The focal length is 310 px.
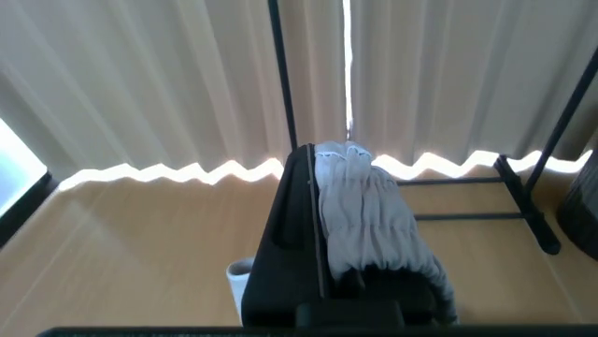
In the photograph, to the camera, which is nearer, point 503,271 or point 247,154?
point 503,271

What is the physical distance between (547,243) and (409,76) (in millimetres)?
648

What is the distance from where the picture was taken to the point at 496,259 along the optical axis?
0.912 metres

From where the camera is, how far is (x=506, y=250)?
926mm

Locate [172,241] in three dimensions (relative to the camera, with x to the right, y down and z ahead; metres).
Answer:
(-0.471, 0.272, 1.136)

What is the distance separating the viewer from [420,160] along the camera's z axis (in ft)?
3.975

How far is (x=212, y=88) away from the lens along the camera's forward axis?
110.1 cm

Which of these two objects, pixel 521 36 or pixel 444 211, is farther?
pixel 444 211

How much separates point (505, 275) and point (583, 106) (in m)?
0.608

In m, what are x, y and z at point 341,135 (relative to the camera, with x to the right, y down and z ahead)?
(0.156, -0.119, 1.126)

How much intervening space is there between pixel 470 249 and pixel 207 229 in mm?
897

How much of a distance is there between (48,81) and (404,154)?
1.380m

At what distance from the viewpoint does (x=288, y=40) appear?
0.947 metres

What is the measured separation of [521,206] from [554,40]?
512 millimetres

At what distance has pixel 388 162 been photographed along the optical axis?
1232 mm

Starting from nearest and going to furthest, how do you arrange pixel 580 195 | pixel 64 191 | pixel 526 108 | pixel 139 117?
pixel 580 195
pixel 526 108
pixel 139 117
pixel 64 191

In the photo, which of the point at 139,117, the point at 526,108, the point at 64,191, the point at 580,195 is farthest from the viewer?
the point at 64,191

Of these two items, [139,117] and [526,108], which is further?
[139,117]

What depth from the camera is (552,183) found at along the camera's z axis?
3.544ft

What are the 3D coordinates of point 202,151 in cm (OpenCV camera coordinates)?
(-40.5, -7.0, 128.6)

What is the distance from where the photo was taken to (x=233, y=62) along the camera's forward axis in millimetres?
1001

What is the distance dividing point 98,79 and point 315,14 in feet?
2.714

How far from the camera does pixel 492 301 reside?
82.7cm
